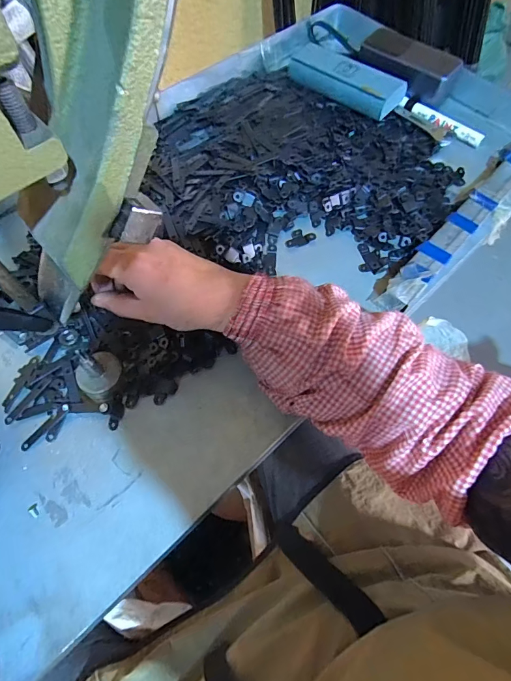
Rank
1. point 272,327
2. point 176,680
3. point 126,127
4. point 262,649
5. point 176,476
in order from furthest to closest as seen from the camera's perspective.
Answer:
point 176,680 → point 262,649 → point 176,476 → point 272,327 → point 126,127

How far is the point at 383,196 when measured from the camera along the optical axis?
0.437 metres

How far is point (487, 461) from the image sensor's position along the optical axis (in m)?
0.261

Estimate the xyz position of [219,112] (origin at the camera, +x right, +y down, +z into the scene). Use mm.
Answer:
(-47, -299, 502)

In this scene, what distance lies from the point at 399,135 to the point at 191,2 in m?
1.170

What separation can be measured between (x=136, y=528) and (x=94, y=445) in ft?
0.255

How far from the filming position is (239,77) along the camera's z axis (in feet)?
1.783

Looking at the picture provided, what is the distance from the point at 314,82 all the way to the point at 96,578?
613mm

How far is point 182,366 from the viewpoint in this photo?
35.8cm

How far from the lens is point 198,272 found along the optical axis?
29.8cm

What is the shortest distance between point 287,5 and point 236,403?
133.9cm

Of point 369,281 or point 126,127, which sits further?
point 369,281

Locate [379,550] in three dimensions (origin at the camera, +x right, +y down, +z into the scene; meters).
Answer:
(0.144, 0.246, 0.448)

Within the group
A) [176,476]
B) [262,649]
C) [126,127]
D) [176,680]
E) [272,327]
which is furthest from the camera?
[176,680]

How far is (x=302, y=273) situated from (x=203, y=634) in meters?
0.447

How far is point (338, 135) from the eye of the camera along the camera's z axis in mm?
491

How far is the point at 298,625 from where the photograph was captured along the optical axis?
0.402 meters

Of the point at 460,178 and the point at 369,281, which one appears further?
the point at 460,178

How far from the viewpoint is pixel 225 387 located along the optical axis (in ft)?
1.172

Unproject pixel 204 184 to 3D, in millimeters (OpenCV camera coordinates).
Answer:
(-59, -179, 439)

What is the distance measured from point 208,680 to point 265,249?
47.0 cm

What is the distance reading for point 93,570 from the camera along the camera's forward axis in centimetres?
29.2

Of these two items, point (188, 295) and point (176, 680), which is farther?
point (176, 680)
